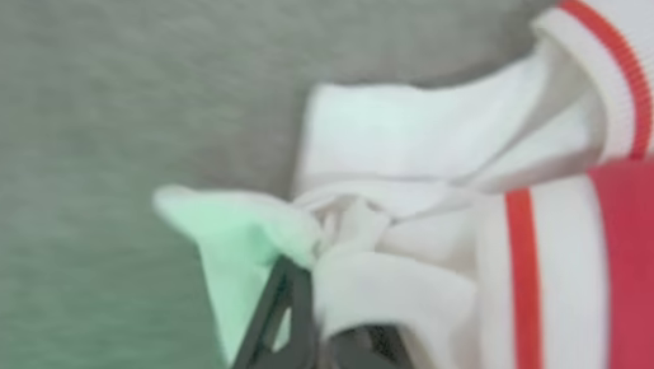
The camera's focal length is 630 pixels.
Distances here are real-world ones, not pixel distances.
The direct distance between the point at (180, 87) and the point at (10, 159) works out to 4 cm.
The direct distance between the point at (398, 66) and the point at (97, 84) works out to 6 cm.
The direct distance between the point at (316, 59) and the point at (556, 8) works out to 5 cm.
From the look of it, the point at (180, 87) is 13 cm from the camera.
In camera coordinates, the point at (97, 84) has a depth of 13 cm.
